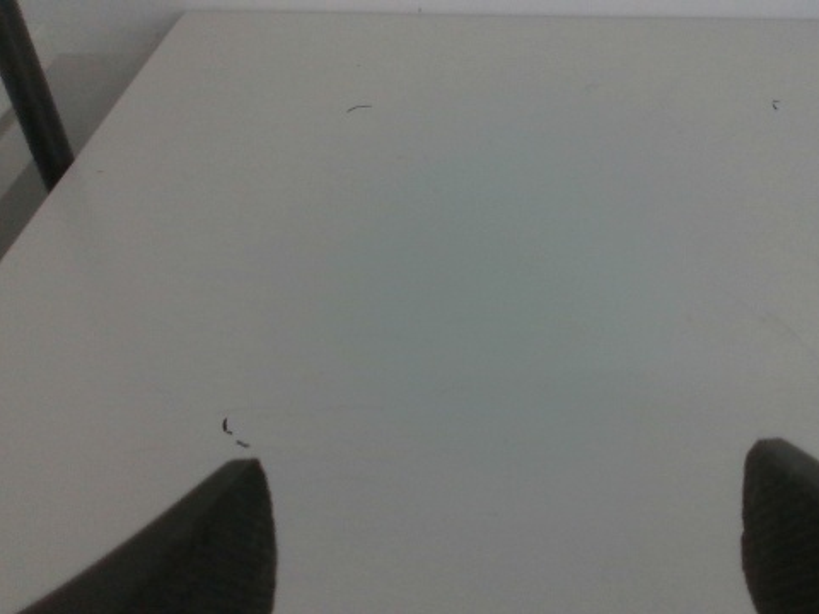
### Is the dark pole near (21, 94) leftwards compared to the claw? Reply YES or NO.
YES

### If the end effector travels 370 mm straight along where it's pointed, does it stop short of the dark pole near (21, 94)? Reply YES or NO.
NO

